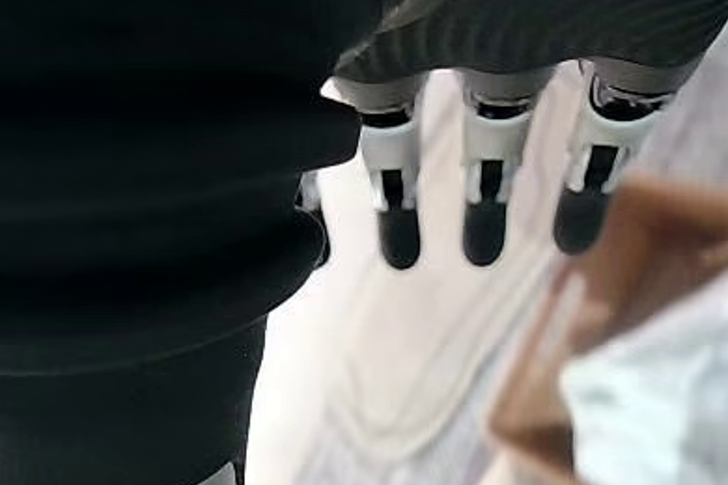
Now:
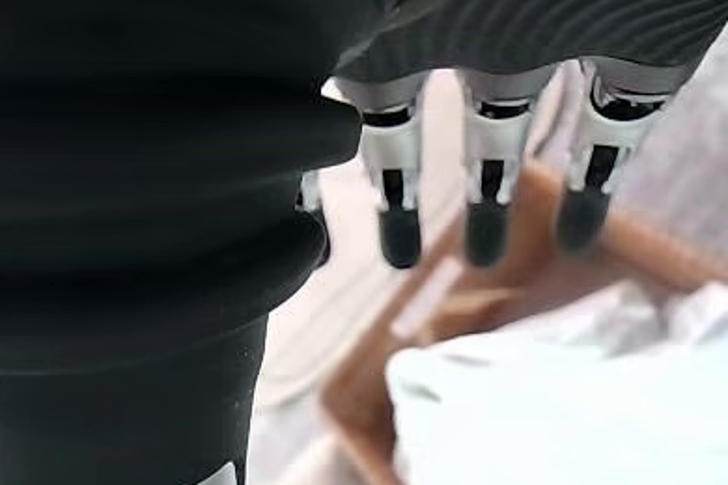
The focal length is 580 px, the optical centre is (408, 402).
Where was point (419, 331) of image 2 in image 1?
[559, 345]
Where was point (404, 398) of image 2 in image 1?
[580, 406]
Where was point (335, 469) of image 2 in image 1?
out of view
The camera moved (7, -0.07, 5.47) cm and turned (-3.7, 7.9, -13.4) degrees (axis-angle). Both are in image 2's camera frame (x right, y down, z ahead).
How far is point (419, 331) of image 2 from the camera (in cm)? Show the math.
In image 1: (559, 345)
Lens distortion: small
With the camera's turn undone = (559, 345) rotated by (3.7, -7.9, 13.4) degrees = (491, 336)
Parallax in x = 491 - 419 = 72 px
Pixels from centre = 491 - 408 = 83 px
Depth = (focal length × move right - pixels from centre × move ahead) / parallax = (580 × 7 - 83 × 5.47) / 72 = (4060 - 454.01) / 72 = 3605.99 / 72 = 50.1 cm
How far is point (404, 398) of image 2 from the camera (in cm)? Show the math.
In image 1: (580, 406)
Lens distortion: small
With the camera's turn undone = (580, 406) rotated by (3.7, -7.9, 13.4) degrees = (495, 399)
Parallax in x = 495 - 404 = 91 px
Pixels from centre = 495 - 408 = 87 px
Depth = (focal length × move right - pixels from centre × move ahead) / parallax = (580 × 7 - 87 × 5.47) / 91 = (4060 - 475.89) / 91 = 3584.11 / 91 = 39.4 cm
